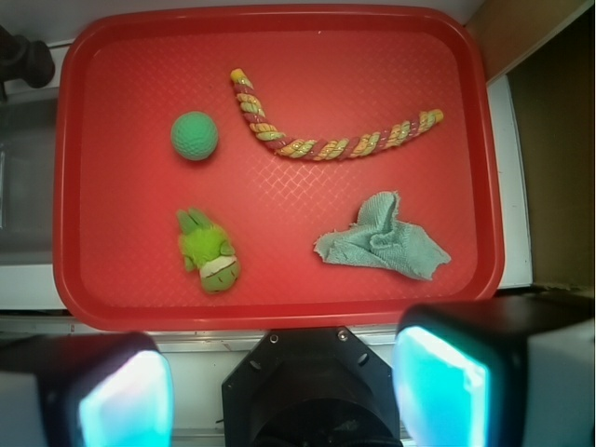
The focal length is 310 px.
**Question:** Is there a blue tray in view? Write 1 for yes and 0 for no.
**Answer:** 0

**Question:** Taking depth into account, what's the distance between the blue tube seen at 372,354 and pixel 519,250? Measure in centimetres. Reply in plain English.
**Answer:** I can't spot any blue tube.

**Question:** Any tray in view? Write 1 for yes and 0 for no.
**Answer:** 1

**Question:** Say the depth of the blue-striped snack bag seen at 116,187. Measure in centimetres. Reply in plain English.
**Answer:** I can't tell, because I don't see any blue-striped snack bag.

